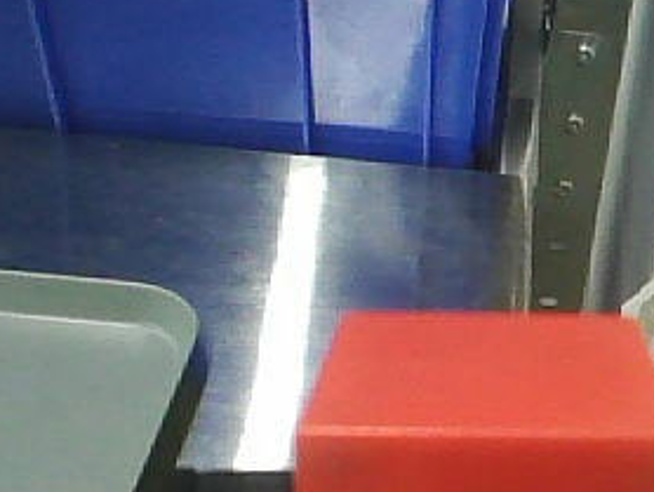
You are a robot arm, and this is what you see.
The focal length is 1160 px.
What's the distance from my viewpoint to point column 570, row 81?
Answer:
Somewhere near 0.712 m.
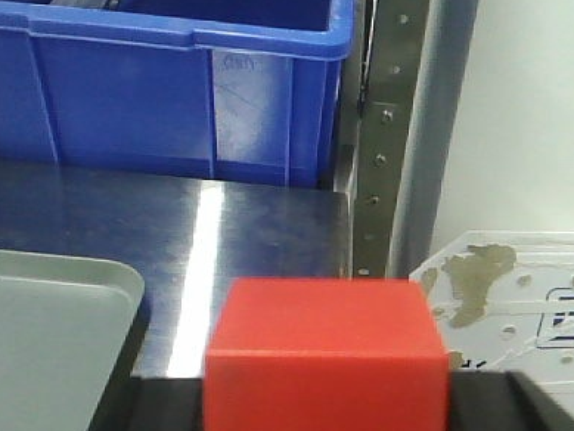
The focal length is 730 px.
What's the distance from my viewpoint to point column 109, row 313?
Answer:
Somewhere near 0.464 m.
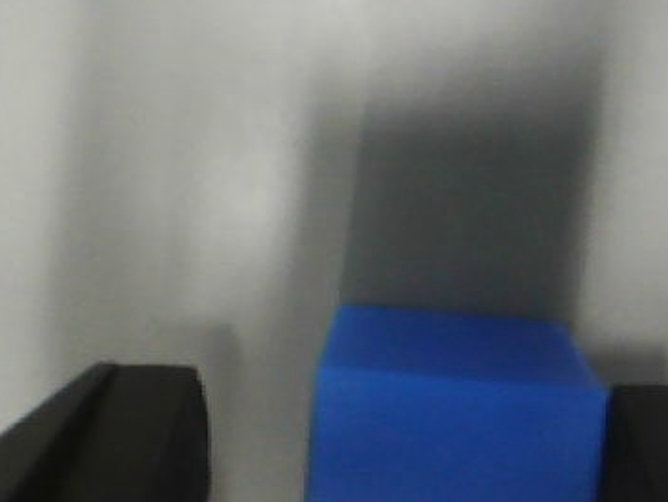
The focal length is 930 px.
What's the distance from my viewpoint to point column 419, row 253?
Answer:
Somewhere near 0.143 m.
